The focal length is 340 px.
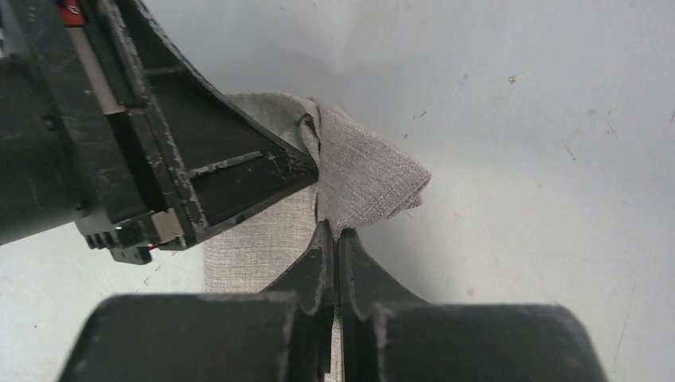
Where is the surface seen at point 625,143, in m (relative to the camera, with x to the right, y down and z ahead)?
(0.179, -0.030, 0.213)

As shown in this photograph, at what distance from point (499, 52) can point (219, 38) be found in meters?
0.17

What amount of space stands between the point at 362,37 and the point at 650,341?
11.04 inches

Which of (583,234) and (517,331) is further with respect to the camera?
(583,234)

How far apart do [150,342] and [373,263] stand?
7.4cm

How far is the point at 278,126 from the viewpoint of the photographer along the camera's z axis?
190mm

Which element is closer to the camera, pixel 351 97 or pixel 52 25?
pixel 52 25

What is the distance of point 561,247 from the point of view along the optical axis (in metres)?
0.22

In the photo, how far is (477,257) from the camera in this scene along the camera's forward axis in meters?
0.22

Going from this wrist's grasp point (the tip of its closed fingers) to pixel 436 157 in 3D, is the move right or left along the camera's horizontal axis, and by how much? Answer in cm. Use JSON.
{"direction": "right", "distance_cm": 6.1}

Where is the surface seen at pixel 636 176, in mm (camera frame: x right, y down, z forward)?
(189, -9, 216)

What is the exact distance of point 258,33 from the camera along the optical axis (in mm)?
198

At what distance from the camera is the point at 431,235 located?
21.9 cm

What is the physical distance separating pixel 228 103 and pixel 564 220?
21.4 cm

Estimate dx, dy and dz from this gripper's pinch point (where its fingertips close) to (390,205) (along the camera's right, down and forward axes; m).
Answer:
(0.022, -0.011, -0.009)

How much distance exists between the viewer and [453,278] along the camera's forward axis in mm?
224

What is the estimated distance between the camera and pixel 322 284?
8.3 centimetres

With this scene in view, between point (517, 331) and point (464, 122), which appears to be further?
point (464, 122)

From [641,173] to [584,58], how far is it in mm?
83

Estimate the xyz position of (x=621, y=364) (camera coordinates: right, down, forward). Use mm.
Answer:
(196, 121, 237)

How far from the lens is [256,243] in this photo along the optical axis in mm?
213

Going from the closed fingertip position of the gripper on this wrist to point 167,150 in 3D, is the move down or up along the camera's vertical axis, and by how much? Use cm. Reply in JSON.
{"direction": "up", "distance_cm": 3.1}

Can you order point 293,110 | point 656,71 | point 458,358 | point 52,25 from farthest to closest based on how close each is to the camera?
point 656,71 → point 293,110 → point 52,25 → point 458,358

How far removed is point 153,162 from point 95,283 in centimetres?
15.9

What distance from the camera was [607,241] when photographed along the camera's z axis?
0.22 metres

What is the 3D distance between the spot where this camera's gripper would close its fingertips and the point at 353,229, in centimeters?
1.8

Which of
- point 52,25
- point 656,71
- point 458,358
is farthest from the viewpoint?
point 656,71
